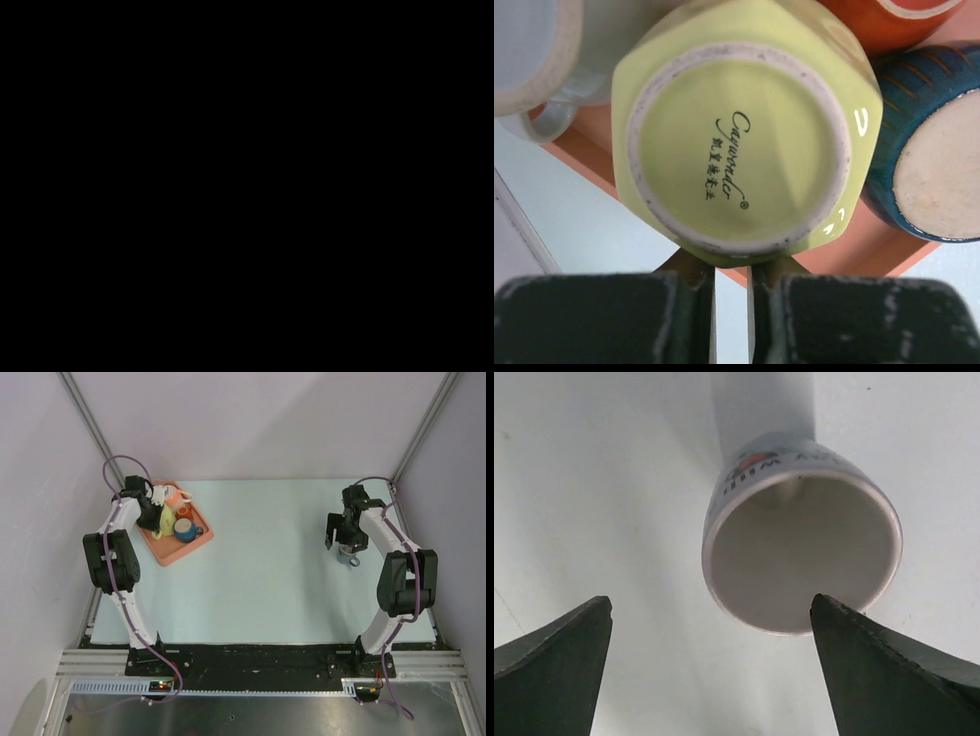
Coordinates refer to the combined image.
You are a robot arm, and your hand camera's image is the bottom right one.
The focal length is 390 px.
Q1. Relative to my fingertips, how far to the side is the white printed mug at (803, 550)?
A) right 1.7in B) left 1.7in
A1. A)

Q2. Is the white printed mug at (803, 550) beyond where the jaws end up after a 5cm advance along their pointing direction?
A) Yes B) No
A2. B)

